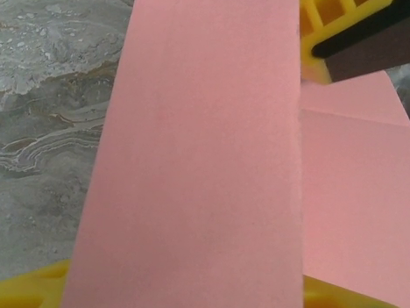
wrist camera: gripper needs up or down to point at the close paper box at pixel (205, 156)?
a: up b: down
a
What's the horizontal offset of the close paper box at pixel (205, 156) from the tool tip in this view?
right: 0.8 centimetres
